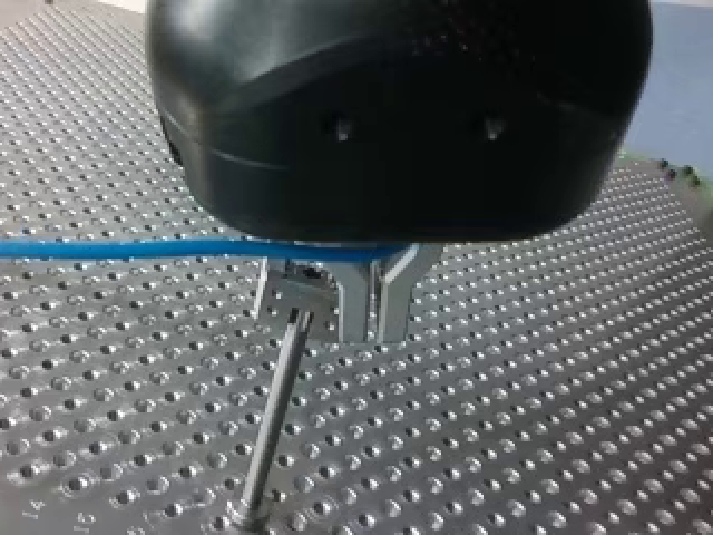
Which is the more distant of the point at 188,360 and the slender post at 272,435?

the point at 188,360

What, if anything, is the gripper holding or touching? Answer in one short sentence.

Nothing can be seen held between the fingertips, though they are right beside a grey metal piece and may be touching it.

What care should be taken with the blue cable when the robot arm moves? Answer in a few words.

Avoid snagging or pulling it.

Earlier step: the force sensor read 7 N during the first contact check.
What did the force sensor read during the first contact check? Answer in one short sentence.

The force sensor read 7 N.

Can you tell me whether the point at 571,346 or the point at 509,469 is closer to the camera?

the point at 509,469

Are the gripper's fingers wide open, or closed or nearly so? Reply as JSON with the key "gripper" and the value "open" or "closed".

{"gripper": "closed"}

